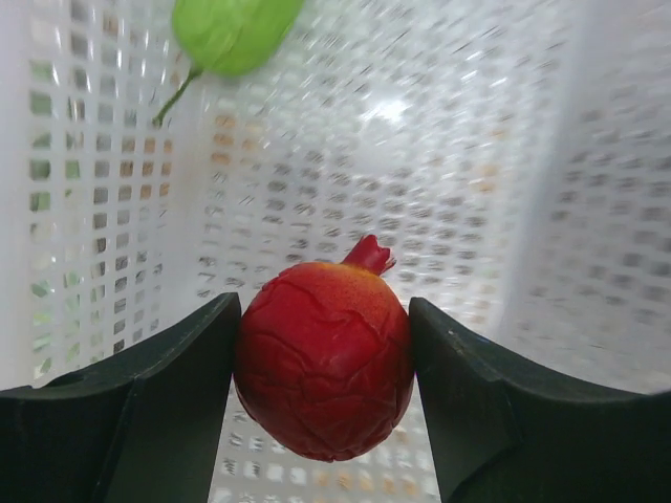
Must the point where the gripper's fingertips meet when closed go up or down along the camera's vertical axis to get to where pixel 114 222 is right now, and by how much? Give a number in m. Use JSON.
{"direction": "up", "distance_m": 0.032}

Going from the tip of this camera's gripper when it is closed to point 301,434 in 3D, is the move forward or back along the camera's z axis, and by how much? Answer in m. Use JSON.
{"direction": "back", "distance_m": 0.032}

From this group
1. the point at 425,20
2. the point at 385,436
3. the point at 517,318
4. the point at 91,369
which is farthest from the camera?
the point at 517,318

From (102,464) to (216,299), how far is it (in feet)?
0.258

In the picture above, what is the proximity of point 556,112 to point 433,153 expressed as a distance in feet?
0.221

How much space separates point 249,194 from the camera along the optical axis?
0.220 metres

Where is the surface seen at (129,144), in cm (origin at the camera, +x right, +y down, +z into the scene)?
(-8.2, -4.6, 17.0)

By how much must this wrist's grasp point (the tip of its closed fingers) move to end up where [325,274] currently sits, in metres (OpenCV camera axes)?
(0.001, -0.012, -0.015)

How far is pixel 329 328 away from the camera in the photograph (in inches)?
4.65

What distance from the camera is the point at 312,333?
4.64 inches

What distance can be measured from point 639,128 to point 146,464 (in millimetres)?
219

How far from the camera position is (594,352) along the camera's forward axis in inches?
7.51

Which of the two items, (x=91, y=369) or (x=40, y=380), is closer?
(x=91, y=369)

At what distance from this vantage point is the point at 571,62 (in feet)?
0.684

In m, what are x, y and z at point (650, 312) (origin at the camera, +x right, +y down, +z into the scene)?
(0.134, 0.024, 0.168)

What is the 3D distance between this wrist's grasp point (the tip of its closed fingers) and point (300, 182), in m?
0.091

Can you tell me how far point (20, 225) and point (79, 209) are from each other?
2.4 centimetres

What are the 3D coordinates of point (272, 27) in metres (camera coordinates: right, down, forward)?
(-0.023, -0.094, 0.169)

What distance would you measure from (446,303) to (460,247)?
0.111 ft

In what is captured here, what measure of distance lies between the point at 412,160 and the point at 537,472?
7.04 inches

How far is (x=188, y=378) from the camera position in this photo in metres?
0.095

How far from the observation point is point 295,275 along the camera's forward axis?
0.136m

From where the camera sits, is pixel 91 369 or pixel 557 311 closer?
pixel 91 369

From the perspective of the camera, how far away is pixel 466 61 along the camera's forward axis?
0.680ft

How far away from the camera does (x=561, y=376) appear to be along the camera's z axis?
0.077 meters

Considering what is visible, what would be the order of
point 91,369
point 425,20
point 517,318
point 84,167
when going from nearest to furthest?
point 91,369
point 84,167
point 425,20
point 517,318

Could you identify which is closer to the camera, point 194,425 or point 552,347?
point 194,425
